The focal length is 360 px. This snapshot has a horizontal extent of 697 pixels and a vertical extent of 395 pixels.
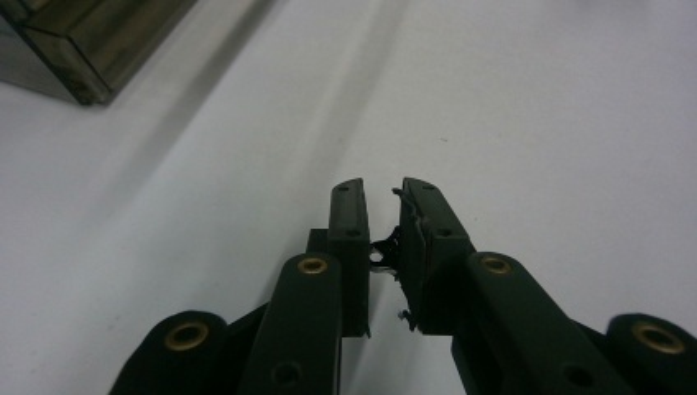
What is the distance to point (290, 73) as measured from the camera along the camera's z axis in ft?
0.56

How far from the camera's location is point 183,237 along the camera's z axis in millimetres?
132

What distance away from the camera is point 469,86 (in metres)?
0.17

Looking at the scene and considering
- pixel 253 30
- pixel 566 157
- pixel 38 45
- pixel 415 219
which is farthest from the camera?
pixel 253 30

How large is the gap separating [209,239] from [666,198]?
18.4 cm

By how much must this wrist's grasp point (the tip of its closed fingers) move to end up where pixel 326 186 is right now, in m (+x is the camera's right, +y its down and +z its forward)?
(-0.019, -0.012, 0.031)

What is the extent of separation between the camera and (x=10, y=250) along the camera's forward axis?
0.418ft

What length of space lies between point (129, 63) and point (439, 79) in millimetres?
145

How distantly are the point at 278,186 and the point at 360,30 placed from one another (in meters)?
0.10

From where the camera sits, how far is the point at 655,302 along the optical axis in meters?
0.13

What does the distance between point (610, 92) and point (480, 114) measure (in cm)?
6.9

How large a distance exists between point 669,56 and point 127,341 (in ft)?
0.91

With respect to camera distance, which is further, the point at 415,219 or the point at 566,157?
the point at 566,157

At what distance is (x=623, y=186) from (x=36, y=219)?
9.19 inches

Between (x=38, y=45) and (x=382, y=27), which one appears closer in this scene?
(x=38, y=45)

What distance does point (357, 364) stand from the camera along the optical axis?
114 millimetres

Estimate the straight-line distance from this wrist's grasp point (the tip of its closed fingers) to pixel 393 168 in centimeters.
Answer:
4.2

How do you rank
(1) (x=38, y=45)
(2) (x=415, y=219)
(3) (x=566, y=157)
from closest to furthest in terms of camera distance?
(2) (x=415, y=219) < (1) (x=38, y=45) < (3) (x=566, y=157)

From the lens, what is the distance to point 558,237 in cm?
13.6

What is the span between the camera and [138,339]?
115 millimetres

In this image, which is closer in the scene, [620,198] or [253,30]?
[620,198]

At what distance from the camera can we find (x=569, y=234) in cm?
13.7

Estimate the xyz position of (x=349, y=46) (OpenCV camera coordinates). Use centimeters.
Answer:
(0.0, -7.7, 18.1)

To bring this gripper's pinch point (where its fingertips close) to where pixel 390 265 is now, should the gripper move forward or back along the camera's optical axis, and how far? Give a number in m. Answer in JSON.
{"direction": "back", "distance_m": 0.018}

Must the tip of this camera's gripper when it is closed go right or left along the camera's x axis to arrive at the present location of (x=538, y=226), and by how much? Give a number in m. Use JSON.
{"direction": "right", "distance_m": 0.064}

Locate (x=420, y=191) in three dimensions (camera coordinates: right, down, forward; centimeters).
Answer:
(1.9, -0.2, 9.5)

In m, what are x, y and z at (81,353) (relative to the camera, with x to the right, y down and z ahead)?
(-0.086, 0.050, 0.113)
